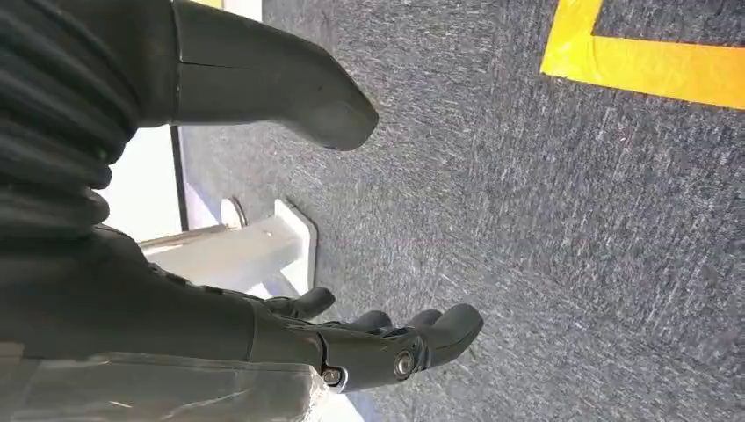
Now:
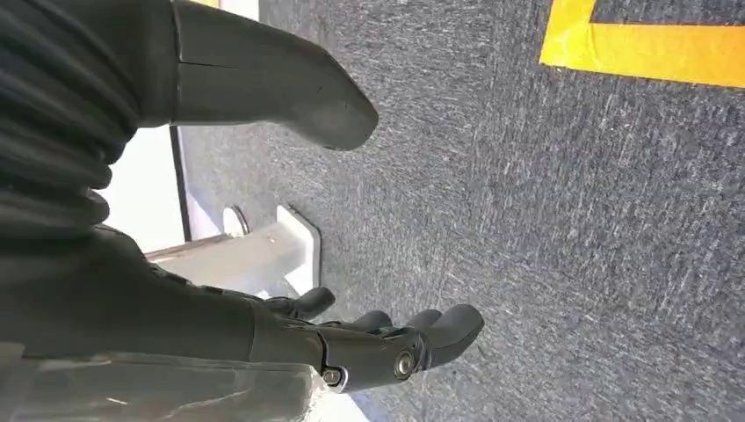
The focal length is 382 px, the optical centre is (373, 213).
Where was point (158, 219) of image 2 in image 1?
[156, 206]
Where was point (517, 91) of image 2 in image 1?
[517, 99]
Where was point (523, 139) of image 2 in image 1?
[521, 146]
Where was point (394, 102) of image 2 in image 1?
[394, 102]
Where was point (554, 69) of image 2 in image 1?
[555, 80]
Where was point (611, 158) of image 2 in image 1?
[607, 171]
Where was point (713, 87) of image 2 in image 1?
[709, 106]
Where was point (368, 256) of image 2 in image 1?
[364, 253]
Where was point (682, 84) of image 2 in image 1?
[678, 102]
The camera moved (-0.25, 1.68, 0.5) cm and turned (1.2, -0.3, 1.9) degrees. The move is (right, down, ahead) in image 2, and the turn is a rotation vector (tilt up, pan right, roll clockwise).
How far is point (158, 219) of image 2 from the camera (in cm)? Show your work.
Same point in image 1: (156, 206)
Lens distortion: small
With the camera's turn undone = (156, 206) rotated by (-1.2, 0.3, -1.9) degrees = (159, 221)
Disparity in y = 221 - 219 = 2 px, too small to triangulate
Estimated depth ≈ 234.2 cm
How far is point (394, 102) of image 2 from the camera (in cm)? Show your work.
Same point in image 1: (394, 102)
Lens distortion: small
With the camera's turn undone = (394, 102) rotated by (-1.2, 0.3, -1.9) degrees = (392, 110)
Disparity in y = 110 - 102 = 8 px, too small to triangulate
Estimated depth ≈ 83.4 cm
